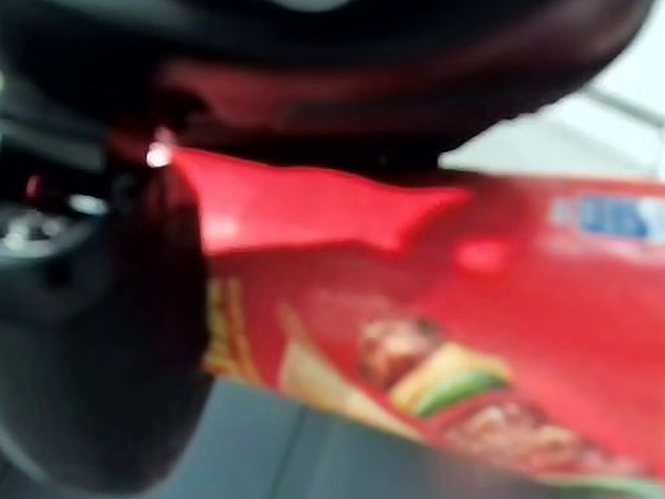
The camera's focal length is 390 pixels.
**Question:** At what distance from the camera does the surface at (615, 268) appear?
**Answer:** approximately 6.5 centimeters

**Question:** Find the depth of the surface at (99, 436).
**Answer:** approximately 7.9 centimeters

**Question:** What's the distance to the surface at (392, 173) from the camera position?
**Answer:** approximately 8.7 centimeters

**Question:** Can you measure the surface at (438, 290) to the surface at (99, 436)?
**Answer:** approximately 7.1 centimeters

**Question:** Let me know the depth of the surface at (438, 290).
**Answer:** approximately 7.4 centimeters

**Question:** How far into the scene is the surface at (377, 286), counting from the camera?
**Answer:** approximately 7.7 centimeters

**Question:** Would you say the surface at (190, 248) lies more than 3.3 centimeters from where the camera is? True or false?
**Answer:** true

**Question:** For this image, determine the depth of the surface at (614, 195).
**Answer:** approximately 7.4 centimeters

